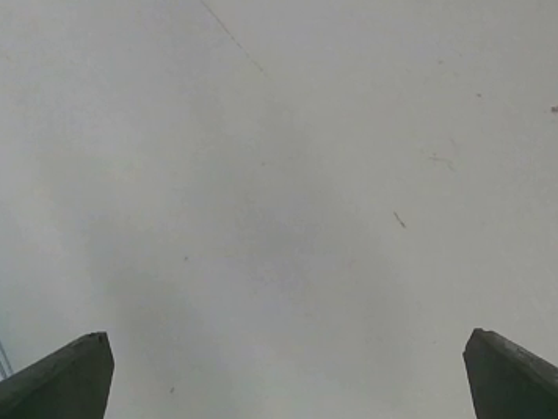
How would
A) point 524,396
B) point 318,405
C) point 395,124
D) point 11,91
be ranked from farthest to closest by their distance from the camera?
point 11,91 → point 395,124 → point 318,405 → point 524,396

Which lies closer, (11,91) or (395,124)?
(395,124)

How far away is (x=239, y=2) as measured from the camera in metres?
0.359

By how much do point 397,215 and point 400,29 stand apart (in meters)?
0.105

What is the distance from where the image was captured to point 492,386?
0.125 meters

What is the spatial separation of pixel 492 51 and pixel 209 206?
0.178m

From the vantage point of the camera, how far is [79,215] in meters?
0.344

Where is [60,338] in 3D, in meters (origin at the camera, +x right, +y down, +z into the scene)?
(-0.119, 0.070, 0.332)

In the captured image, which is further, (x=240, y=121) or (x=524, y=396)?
(x=240, y=121)

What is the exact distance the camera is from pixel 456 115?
337 mm

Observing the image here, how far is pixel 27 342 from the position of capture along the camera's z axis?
33.3 centimetres

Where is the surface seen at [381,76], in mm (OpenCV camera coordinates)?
(57, -73, 344)

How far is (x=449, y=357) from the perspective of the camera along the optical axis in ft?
1.030

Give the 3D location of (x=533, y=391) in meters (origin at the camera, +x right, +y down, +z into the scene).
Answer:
(0.044, 0.032, 0.103)

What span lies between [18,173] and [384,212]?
207mm

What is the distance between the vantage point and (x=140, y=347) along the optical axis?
1.076 ft

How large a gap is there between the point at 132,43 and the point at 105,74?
0.024 m

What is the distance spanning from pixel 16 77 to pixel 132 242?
0.119 m

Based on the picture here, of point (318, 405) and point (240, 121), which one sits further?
point (240, 121)

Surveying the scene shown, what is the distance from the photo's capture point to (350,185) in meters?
0.335

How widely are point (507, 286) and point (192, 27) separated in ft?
0.742

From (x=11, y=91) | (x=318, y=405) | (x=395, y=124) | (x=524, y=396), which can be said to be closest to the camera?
(x=524, y=396)

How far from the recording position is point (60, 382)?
115 mm
